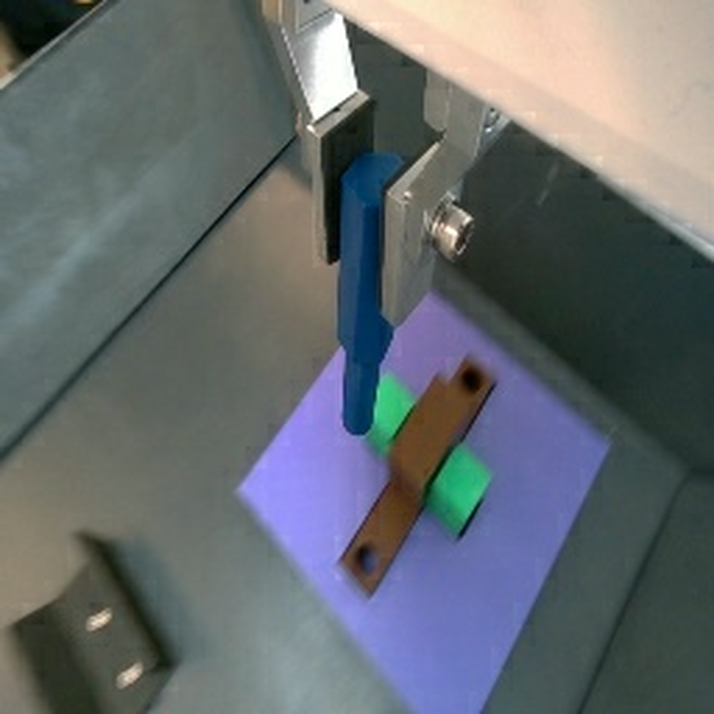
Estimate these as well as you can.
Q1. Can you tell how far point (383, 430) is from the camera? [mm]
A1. Relative to the camera, point (383, 430) sits at a depth of 335 millimetres.

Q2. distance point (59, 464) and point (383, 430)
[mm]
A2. Point (383, 430) lies at a distance from point (59, 464) of about 360 millimetres.

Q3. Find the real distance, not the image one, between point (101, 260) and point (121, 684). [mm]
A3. From point (101, 260) to point (121, 684) it is 331 millimetres.

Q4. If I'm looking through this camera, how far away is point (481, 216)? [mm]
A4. Seen from the camera, point (481, 216) lies at a depth of 448 millimetres.

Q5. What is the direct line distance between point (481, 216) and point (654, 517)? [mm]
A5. As the crow flies, point (481, 216) to point (654, 517) is 269 millimetres.

